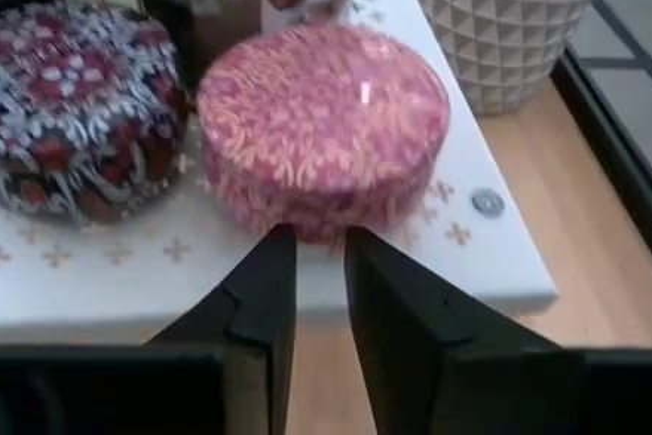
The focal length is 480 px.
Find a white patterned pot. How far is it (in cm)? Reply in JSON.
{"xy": [505, 9], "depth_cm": 32.6}
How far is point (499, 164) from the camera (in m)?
0.366
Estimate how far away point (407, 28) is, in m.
0.206
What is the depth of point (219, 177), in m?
0.117
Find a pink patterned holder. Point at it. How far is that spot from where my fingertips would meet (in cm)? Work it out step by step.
Where the fingertips would meet: at (326, 249), depth ≈ 10.9 cm
Pink patterned holder: at (323, 103), depth ≈ 11.6 cm
Forward = object depth − fingertip depth = 11.6 − 10.9 = 0.7 cm
Right of the fingertips ≈ 0.0 cm
Down from the fingertips ≈ -3.4 cm
Straight-line distance = √(forward² + right² + down²) = √(0.7² + 0.0² + (-3.4)²) = 3.5 cm
